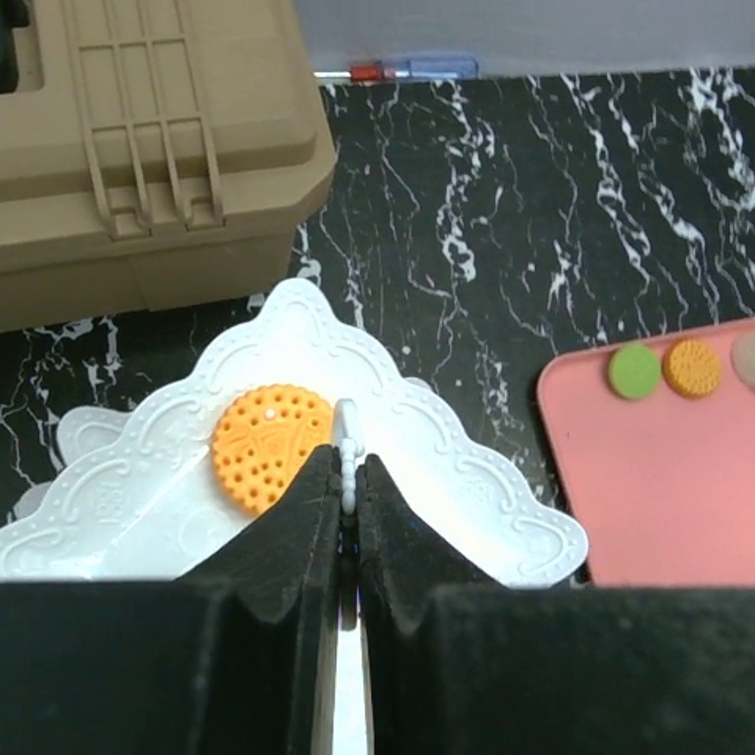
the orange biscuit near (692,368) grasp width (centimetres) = 4.8
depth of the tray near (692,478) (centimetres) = 54.2
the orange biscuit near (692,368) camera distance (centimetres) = 55.9
